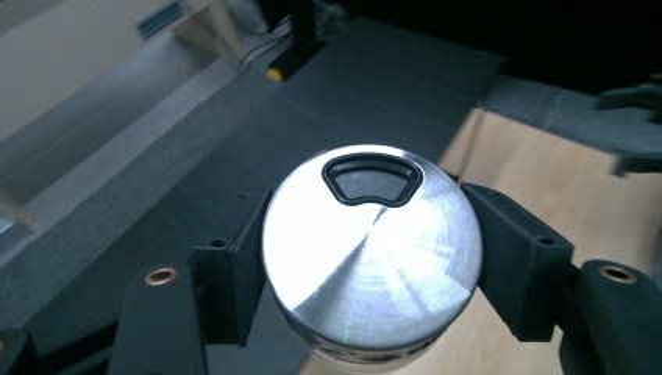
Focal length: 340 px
Between the brushed silver lid located at (372, 241) and point (128, 164), which is further from where the shot was taken?
Point (128, 164), it's more distant.

Distance of point (464, 238) from the lens? Answer in centimetres.
Roughly 8.4 cm.

Point (464, 224) is how far from the camera? Answer in centimetres.
Roughly 8.6 cm.

how far is it the brushed silver lid located at (372, 241) to point (200, 16)
Answer in centimetres.
Somewhere around 232.2 cm.

Estimate how far from the lens point (203, 210) is. Answer in centimetres.
Somewhere near 40.9 cm.

